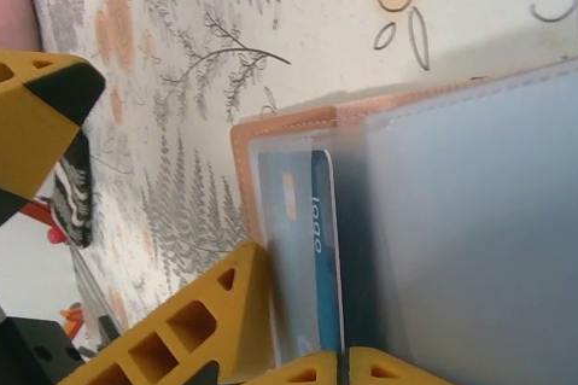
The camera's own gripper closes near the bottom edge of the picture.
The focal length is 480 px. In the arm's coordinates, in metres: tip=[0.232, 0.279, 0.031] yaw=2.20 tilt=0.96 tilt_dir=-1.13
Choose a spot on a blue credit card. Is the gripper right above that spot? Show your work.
Blue credit card: at (322, 179)
Going straight down, the gripper lands at: (392, 352)
Offset right in the picture ~ -0.020 m
Offset up in the picture ~ 0.035 m
Picture right, in the arm's axes = (cos(yaw), sin(yaw)) = (cos(2.20), sin(2.20)) = (-0.589, 0.808)
Picture up, in the arm's axes = (-sin(yaw), cos(yaw)) = (-0.808, -0.589)
Move = offset right * picture right + offset up * picture up = -0.020 * (-0.589, 0.808) + 0.035 * (-0.808, -0.589) = (-0.017, -0.037) m
Goal = tip + move = (0.232, 0.279) + (-0.017, -0.037) = (0.215, 0.242) m
Distance to move = sqrt((-0.017)**2 + (-0.037)**2) = 0.041 m
Lined up (within 0.02 m)? 0.041 >= 0.02, so no
